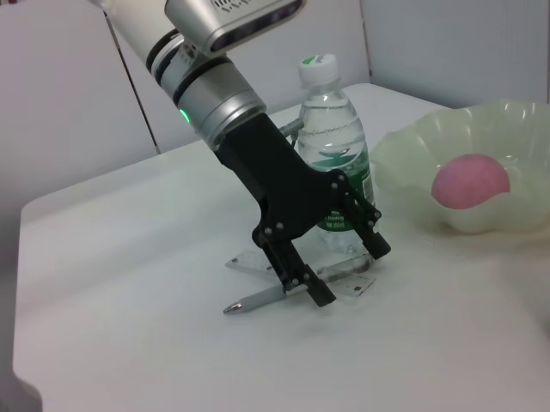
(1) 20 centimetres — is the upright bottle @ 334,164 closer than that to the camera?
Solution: nope
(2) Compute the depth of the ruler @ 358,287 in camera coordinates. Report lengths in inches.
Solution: 17.5
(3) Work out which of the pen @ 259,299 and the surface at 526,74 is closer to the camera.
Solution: pen @ 259,299
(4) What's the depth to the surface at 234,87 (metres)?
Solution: 0.377
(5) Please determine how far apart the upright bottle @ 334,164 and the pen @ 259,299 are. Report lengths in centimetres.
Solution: 13.4
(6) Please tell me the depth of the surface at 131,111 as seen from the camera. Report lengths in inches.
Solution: 32.5
